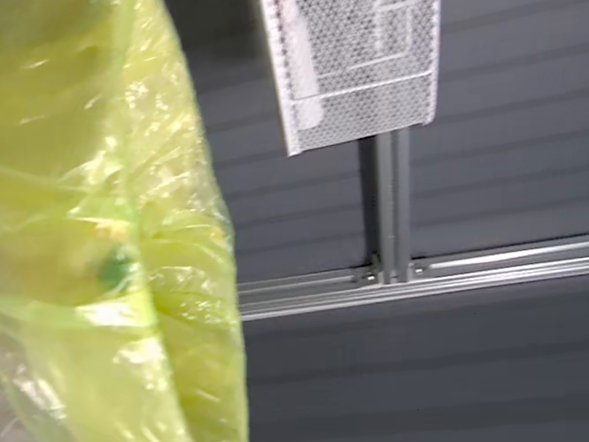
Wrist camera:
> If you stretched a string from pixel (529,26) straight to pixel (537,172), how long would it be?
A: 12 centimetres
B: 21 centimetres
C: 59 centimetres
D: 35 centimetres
B
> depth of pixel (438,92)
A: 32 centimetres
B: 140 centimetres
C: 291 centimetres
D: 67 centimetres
D
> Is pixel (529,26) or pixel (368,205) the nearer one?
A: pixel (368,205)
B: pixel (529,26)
B
